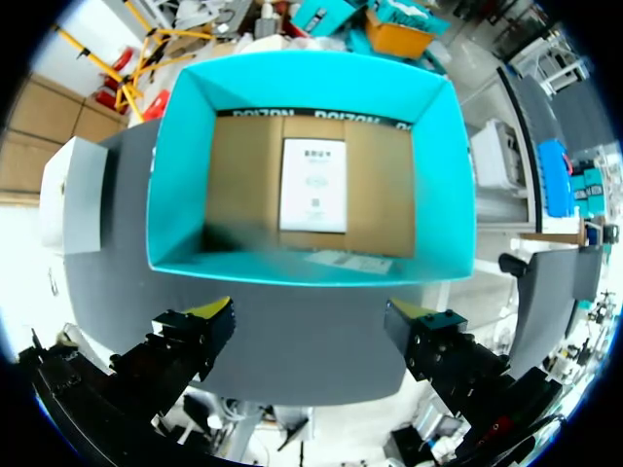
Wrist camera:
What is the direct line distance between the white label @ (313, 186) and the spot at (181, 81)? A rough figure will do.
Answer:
It comes to 28 centimetres.
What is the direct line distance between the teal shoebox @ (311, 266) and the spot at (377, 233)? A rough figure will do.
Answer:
It comes to 16 centimetres.
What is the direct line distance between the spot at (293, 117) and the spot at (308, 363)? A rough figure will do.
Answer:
It comes to 48 centimetres.
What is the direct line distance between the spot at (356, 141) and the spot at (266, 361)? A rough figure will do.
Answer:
It comes to 46 centimetres.
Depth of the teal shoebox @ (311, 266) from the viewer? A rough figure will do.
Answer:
25 centimetres or so.
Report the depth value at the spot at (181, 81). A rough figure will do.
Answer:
I'd say 20 centimetres.
